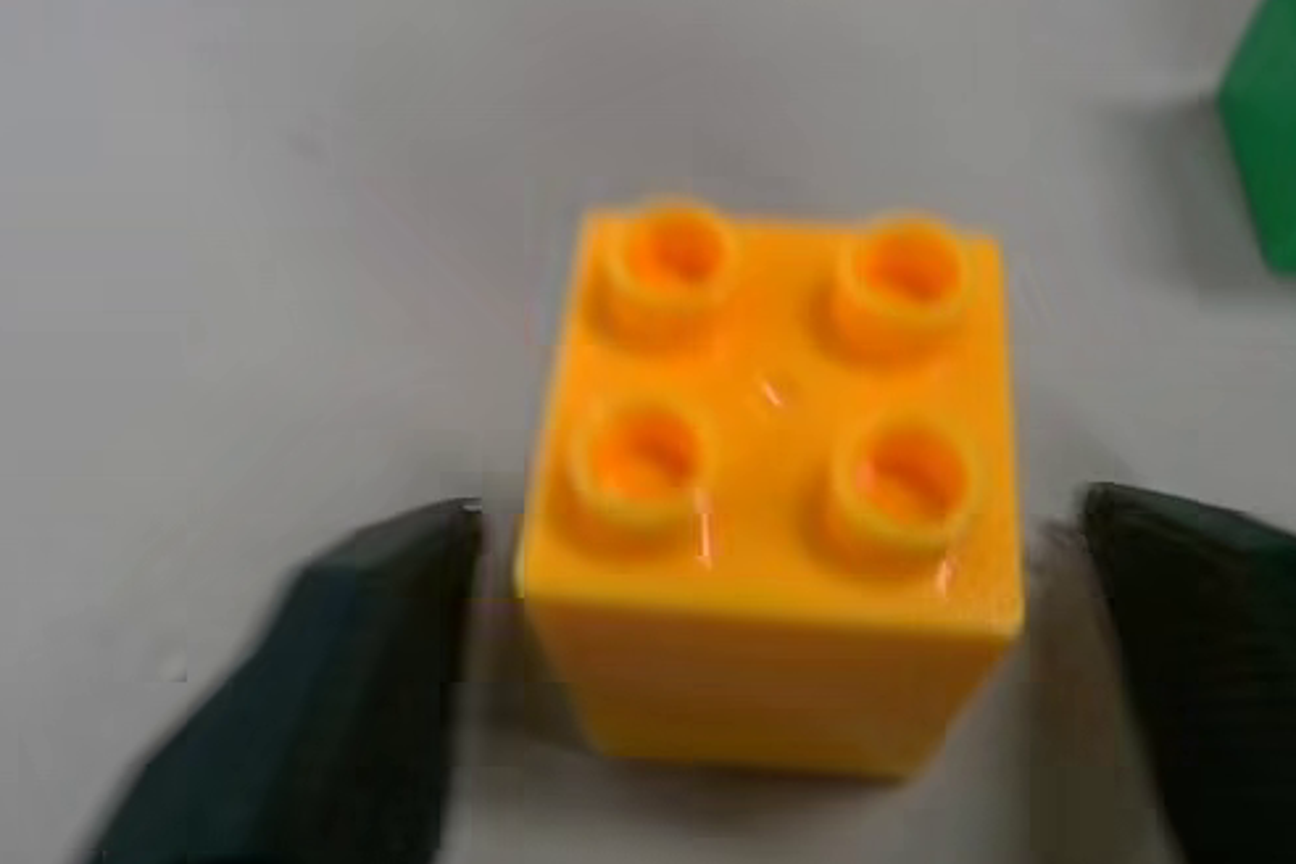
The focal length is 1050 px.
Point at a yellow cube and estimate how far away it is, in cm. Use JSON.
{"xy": [770, 530], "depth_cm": 7.0}
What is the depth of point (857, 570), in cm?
6.8
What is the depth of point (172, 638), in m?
0.092
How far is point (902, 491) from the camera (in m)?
0.073
